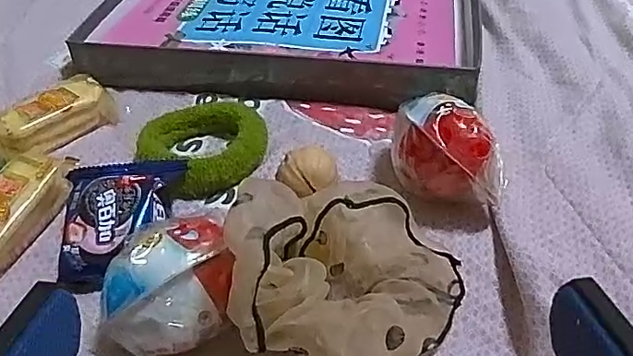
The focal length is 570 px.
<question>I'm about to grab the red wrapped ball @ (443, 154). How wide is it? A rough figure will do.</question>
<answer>0.05 metres</answer>
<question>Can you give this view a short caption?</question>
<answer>Hair ties, wrapped snacks and plastic-wrapped balls lie on a patterned cloth in front of a tray holding a colourful book.</answer>
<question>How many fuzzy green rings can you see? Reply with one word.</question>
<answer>One</answer>
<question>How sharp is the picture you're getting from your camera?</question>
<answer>Slightly soft and grainy</answer>
